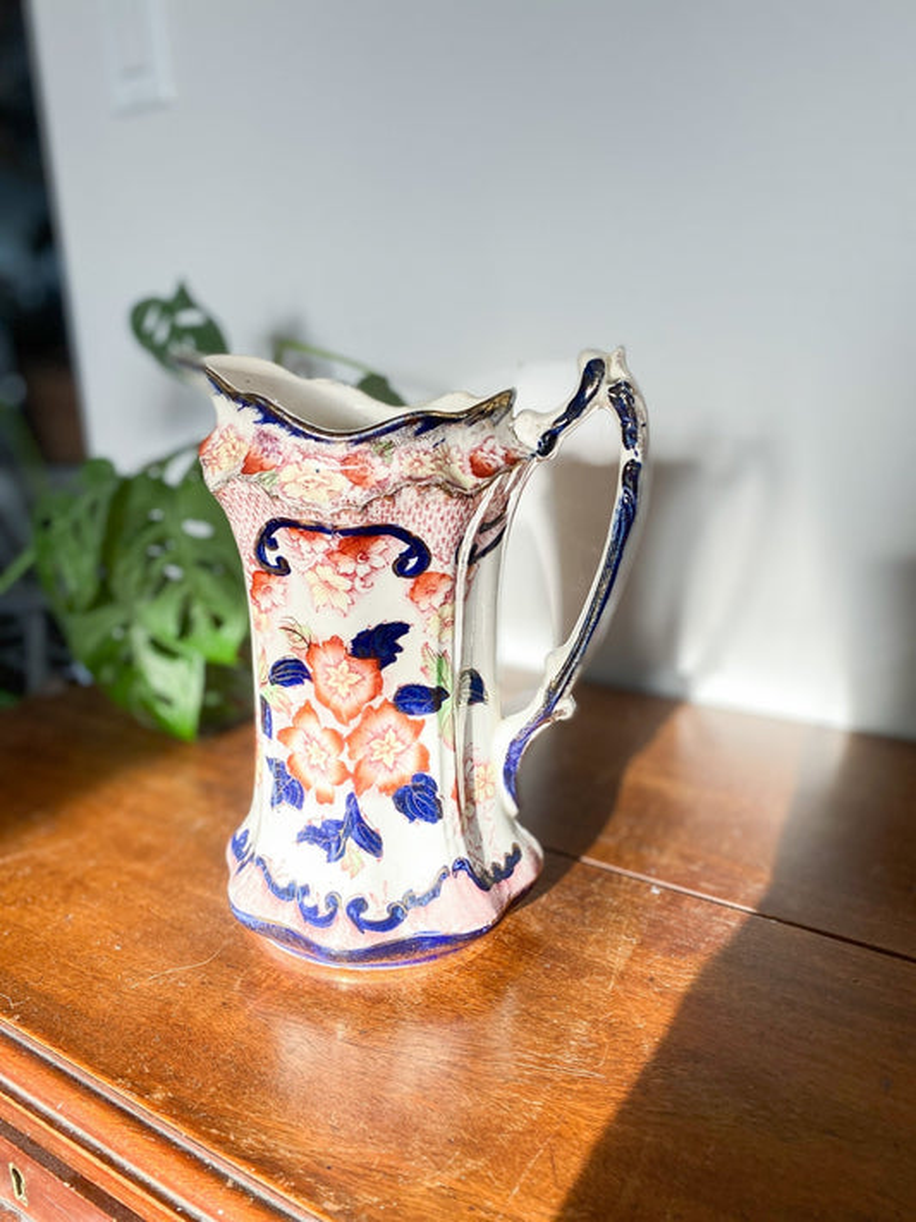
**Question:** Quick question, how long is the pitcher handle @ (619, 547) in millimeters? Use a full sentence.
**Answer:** The span of the pitcher handle @ (619, 547) along its longest direction is 153 millimetres.

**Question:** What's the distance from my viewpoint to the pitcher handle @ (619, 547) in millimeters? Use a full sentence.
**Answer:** Along the camera's viewing axis, the pitcher handle @ (619, 547) is 468 millimetres out.

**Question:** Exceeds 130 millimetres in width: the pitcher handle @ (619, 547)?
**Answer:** no

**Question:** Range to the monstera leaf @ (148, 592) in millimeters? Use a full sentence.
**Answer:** The distance between the camera and the monstera leaf @ (148, 592) comes out to 646 millimetres.

